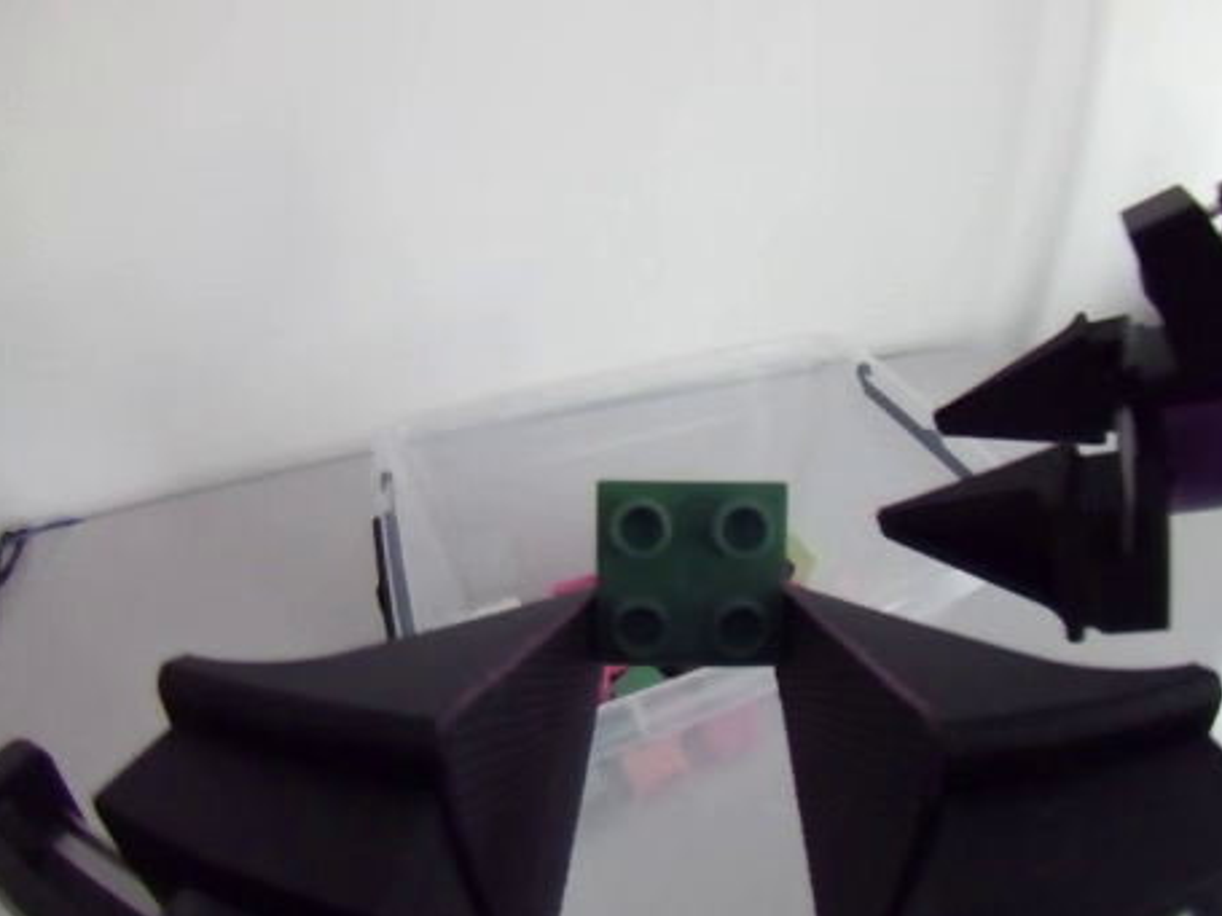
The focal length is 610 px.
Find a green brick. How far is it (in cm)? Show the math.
Location: (688, 535)
Endpoints: (597, 573), (782, 573)
Apparent span = 782 - 597 = 185 px
True span ~ 3.1 cm
Depth = focal length * true span / apparent span = 610 * 3.1 / 185 = 10.2 cm
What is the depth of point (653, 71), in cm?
43.7
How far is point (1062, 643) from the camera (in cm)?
39.3
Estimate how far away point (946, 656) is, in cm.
6.1
